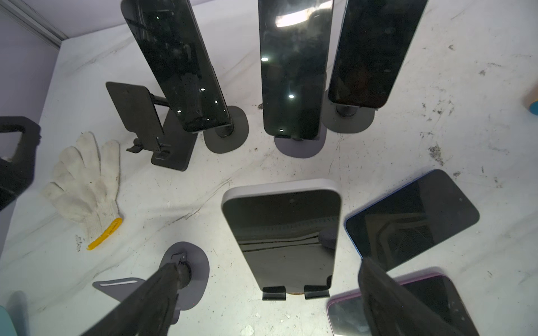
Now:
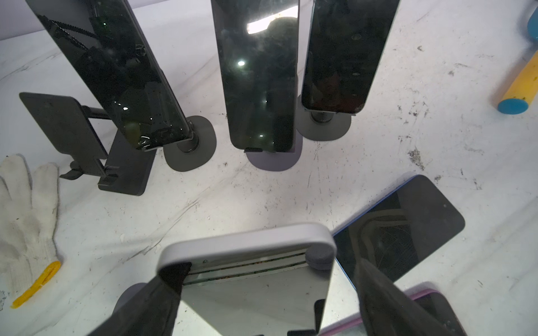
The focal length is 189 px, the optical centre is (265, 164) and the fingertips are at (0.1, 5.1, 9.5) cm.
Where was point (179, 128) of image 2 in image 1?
[222, 114]
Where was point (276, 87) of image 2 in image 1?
[306, 82]
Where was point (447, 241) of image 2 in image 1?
[459, 231]
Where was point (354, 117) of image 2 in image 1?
[377, 112]
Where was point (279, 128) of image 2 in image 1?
[306, 118]
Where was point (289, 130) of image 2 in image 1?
[316, 119]
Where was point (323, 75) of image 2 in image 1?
[351, 71]
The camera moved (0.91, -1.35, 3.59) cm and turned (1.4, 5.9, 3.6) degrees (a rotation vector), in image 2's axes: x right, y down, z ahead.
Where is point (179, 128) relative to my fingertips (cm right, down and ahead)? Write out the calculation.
Match in image 1: (222, 114)
Lens distortion: small
Corrected for the turn = (222, 114) rotated by (-1.4, -5.9, -3.6) degrees = (198, 121)
Disparity in x = 198 − 179 = 19 px
Pixels from centre = 198 − 265 = -67 px
Depth = (focal length × move right − pixels from centre × move ahead) ÷ disparity = (189 × 0.91 − (-67) × 3.59) ÷ 19 = (171.99 − (-240.53)) ÷ 19 = 412.52 ÷ 19 = 21.7 cm
Right of the camera ≈ -9.9 cm
Down from the camera ≈ -3.9 cm
From the fingertips = (right, down, depth) − fingertips = (-9.9, -3.9, 21.7) − (0.1, 5.1, 9.5) = (-10.0, -9.0, 12.2) cm
Is that point where the fingertips would close? no
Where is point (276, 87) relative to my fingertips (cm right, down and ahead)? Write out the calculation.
Match in image 1: (306, 82)
Lens distortion: small
Corrected for the turn = (306, 82) rotated by (-1.4, -5.9, -3.6) degrees = (281, 87)
Disparity in x = 281 − 276 = 5 px, too small to triangulate
Depth ≈ 17.6 cm
Right of the camera ≈ 1.0 cm
Down from the camera ≈ -6.7 cm
From the fingertips = (right, down, depth) − fingertips = (1.0, -6.7, 17.6) − (0.1, 5.1, 9.5) = (0.9, -11.8, 8.1) cm
Is that point where the fingertips would close? no
